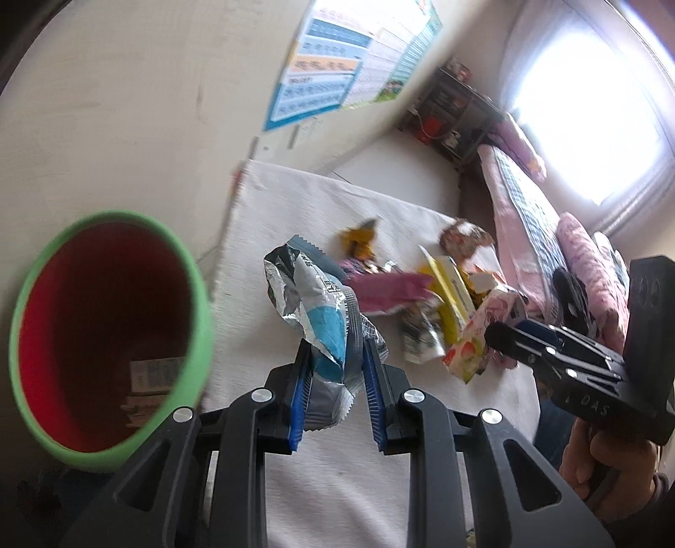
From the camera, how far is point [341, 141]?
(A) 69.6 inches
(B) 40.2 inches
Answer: B
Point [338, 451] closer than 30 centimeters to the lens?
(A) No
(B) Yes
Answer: B
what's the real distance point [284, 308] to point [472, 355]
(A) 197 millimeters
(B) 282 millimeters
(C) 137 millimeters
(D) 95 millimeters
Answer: C
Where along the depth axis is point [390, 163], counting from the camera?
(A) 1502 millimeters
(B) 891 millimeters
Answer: A
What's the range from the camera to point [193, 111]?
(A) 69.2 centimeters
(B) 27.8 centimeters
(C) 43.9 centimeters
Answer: B
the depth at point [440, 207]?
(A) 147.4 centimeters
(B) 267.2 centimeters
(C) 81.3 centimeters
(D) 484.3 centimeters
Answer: A
